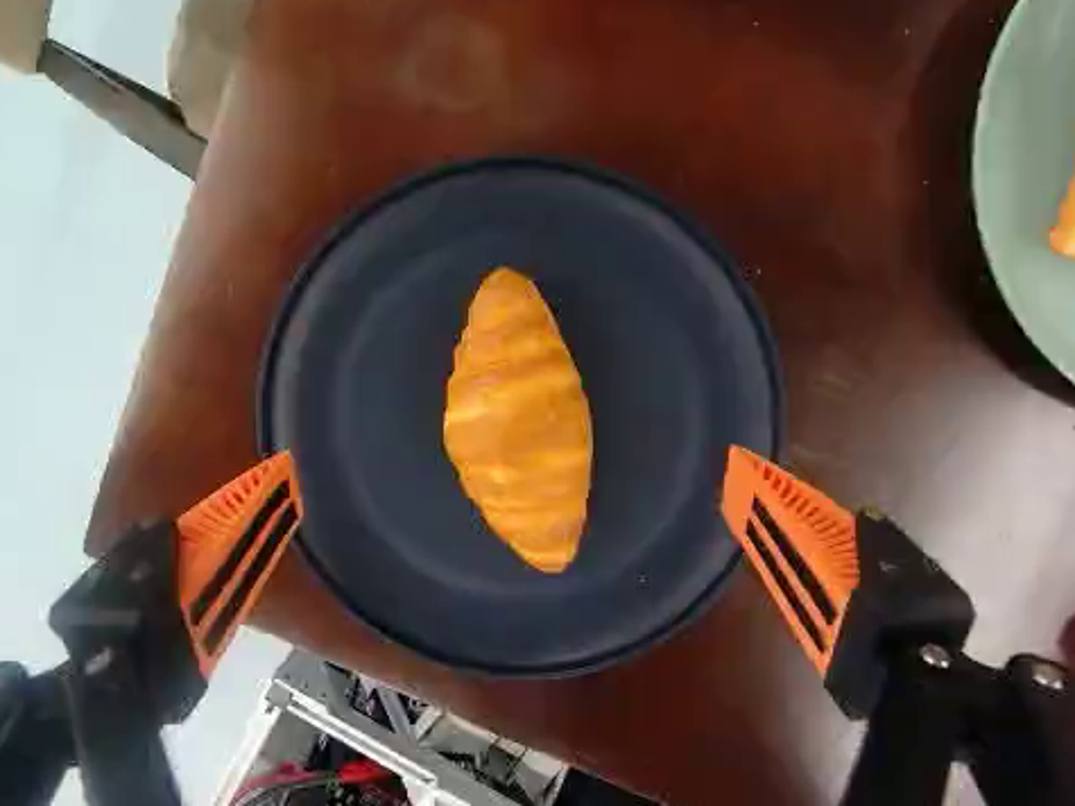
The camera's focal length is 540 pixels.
Is the croissant too broad to fit between fingers with a 5 cm opening? (Y/N) Y
Horizontal direction for moving the croissant to the round green plate near <1033, 200>? (left/right) right
The round green plate near <1033, 200> is the goal: which vertical direction on screen gets the croissant there? up
in this photo, which way does the round green plate near <1033, 200> have to slide to end up at the dark plate near <637, 594>: right or left? left
The round green plate near <1033, 200> doesn't move. Which direction in the frame, up or down, does the dark plate near <637, 594> have to travel to reach it? up
